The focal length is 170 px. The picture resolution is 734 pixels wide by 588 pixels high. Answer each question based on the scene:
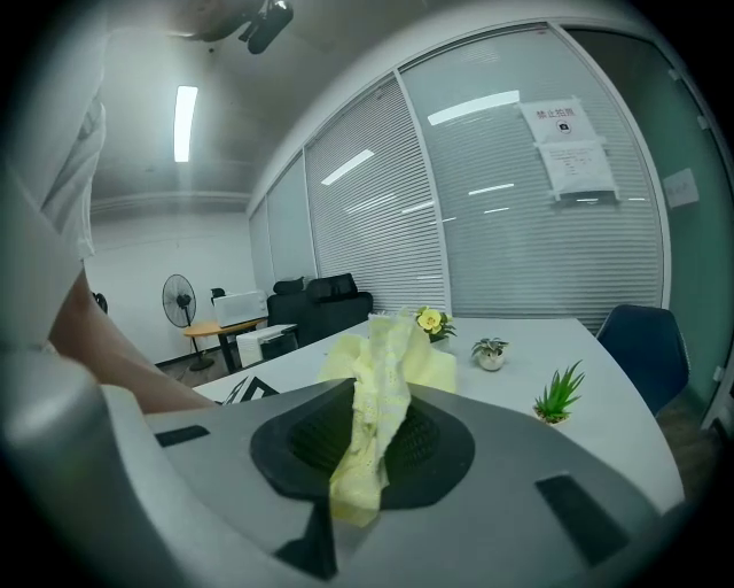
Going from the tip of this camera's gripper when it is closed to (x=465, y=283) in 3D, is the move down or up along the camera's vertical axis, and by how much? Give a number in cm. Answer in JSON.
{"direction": "up", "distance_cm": 9.8}

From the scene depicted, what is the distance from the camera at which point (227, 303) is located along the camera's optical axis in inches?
50.03

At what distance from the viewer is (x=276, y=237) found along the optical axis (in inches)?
81.70

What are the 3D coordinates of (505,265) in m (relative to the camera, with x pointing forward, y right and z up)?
(0.646, 0.629, 0.119)

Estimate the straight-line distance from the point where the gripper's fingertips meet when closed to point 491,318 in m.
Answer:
0.821

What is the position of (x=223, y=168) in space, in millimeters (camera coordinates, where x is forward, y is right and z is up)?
(1932, -2269, 1986)

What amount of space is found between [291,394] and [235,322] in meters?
1.674

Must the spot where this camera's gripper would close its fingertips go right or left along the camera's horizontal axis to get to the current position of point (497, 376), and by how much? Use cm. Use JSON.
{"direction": "right", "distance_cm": 32.2}

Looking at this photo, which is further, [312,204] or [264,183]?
[264,183]

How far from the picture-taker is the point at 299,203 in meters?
1.607

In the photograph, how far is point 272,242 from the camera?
2.219 meters

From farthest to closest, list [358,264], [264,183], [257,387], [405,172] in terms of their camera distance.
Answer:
1. [264,183]
2. [358,264]
3. [405,172]
4. [257,387]

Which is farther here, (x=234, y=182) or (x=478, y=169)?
(x=234, y=182)

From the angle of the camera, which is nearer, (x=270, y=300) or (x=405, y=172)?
(x=405, y=172)

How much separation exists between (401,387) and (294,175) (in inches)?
87.13

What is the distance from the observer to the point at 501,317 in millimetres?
685

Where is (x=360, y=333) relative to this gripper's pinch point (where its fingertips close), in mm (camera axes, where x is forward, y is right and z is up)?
(658, -12, -133)

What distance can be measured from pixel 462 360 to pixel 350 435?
45.3cm

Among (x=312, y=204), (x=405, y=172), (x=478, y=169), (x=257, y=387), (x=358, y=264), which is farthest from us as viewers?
(x=312, y=204)

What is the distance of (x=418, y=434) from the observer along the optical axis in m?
0.067

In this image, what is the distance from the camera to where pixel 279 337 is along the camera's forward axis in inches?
42.44

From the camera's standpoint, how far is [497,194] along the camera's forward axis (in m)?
0.603

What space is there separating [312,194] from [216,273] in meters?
2.608

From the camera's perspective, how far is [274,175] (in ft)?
6.247

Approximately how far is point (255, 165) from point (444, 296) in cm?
330.5

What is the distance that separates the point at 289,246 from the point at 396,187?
1.423 m

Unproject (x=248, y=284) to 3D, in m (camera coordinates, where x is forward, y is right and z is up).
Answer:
(3.013, -2.285, 0.159)
